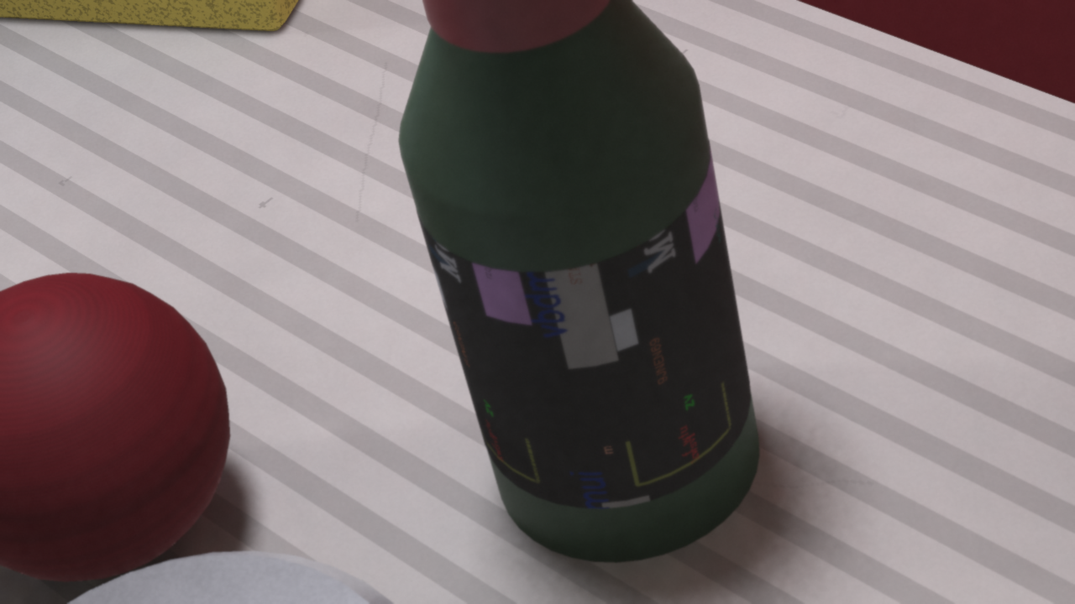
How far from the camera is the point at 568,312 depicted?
0.353m

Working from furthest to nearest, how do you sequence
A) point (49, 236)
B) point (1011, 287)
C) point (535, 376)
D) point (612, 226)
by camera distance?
point (49, 236) > point (1011, 287) > point (535, 376) > point (612, 226)

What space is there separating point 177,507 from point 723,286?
0.346 feet

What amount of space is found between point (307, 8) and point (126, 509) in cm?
19.2

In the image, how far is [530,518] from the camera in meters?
0.399

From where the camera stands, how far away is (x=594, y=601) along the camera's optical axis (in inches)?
15.38

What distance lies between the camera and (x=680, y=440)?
1.244 feet

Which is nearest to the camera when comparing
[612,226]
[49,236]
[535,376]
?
[612,226]

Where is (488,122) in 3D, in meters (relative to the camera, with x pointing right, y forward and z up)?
(-0.008, 0.337, 0.028)

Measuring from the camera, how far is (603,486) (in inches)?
15.04

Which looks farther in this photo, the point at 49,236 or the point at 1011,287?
the point at 49,236

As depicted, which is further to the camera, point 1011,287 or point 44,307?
point 1011,287

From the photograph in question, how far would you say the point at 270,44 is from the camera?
1.752ft

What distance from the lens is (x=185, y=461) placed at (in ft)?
1.280

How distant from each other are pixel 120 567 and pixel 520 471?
0.075m

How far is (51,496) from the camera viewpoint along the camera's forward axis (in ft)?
1.246

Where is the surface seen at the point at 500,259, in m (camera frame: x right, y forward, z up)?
(-0.006, 0.348, 0.007)

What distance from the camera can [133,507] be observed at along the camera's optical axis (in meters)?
0.386

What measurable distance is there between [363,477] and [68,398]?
0.219 feet

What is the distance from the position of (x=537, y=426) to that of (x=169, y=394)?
66 millimetres

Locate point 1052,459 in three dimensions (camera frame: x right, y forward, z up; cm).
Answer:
(9.2, 39.5, -2.8)

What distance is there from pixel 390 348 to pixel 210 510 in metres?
0.051

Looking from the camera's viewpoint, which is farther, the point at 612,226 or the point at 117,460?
the point at 117,460
